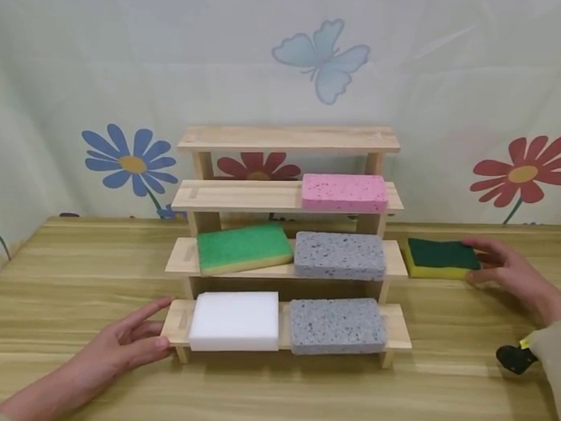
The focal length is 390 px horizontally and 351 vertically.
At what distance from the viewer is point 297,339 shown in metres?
0.448

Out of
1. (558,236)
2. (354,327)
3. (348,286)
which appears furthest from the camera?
(558,236)

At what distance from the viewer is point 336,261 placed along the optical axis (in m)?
0.465

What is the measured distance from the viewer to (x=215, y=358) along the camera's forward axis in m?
0.506

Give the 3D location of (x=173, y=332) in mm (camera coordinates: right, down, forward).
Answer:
(-128, 161, 480)

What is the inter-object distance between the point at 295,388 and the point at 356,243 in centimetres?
20.3

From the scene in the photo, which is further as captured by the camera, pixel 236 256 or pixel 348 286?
pixel 348 286

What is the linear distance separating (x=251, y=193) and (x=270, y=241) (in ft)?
0.252

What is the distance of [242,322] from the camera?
1.483ft

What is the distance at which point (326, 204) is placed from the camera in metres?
0.487

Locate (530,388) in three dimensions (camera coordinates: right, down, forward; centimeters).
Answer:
(29.6, 23.3, 47.9)

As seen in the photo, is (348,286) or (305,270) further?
(348,286)

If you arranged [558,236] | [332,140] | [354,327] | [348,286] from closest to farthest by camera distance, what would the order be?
[354,327] → [332,140] → [348,286] → [558,236]

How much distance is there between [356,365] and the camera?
503 millimetres

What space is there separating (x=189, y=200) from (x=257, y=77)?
0.206m

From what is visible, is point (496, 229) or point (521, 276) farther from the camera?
point (496, 229)

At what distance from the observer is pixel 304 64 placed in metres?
0.510

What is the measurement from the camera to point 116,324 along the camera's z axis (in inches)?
19.05

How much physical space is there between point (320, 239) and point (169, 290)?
26.3cm

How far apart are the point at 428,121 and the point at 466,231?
261 mm

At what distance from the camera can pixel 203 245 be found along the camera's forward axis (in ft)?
1.631

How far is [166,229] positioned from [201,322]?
326 mm

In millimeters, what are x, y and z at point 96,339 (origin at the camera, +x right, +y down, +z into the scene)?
(-215, 165, 467)
